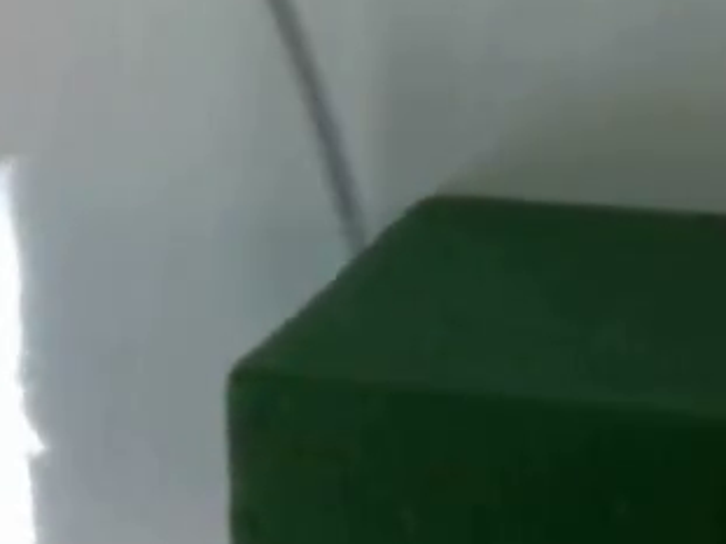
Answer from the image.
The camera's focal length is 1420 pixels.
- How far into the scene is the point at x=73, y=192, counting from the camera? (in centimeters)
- 15.9 cm
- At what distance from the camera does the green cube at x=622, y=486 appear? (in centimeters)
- 9.6 cm
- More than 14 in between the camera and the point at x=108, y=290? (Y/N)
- N
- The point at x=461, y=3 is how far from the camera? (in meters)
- 0.139 m
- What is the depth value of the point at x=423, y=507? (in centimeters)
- 10.1 cm
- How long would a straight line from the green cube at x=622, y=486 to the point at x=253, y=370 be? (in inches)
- 1.1 in
